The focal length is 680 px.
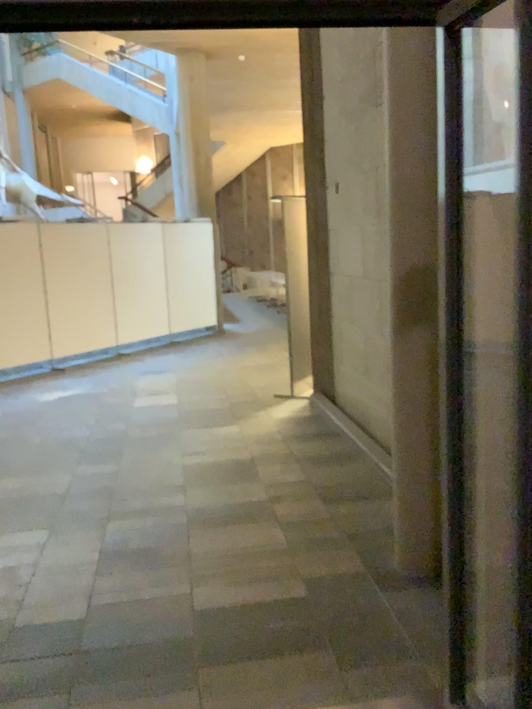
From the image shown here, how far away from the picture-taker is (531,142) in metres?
1.52

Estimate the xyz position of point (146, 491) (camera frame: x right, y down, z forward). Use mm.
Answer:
(-754, 870, 4348)

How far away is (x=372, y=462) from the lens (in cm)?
469

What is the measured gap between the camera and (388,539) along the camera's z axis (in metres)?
3.51

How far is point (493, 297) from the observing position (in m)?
1.97

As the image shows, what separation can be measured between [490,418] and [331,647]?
1157mm

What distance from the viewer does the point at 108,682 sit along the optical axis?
2456 mm

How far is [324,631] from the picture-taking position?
2714mm

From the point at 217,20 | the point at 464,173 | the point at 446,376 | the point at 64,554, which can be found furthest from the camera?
the point at 64,554

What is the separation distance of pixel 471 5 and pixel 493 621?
1772mm

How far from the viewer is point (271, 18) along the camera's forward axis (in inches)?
71.9

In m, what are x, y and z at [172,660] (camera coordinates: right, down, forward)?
(-0.35, 1.14, 2.57)

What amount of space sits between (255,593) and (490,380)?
5.19ft

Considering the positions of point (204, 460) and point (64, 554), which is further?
point (204, 460)

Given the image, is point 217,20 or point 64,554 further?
point 64,554

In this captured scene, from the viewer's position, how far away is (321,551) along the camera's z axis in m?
3.40

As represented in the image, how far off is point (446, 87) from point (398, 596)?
2.05 metres

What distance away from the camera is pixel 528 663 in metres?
1.79

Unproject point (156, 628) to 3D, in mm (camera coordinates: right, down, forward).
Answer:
(-444, 1112, 2789)

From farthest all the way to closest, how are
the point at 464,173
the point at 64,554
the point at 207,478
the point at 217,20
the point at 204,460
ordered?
the point at 204,460, the point at 207,478, the point at 64,554, the point at 464,173, the point at 217,20

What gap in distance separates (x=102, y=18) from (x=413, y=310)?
5.66 feet

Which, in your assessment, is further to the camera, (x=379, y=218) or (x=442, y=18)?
(x=379, y=218)

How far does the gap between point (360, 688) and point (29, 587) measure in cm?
165
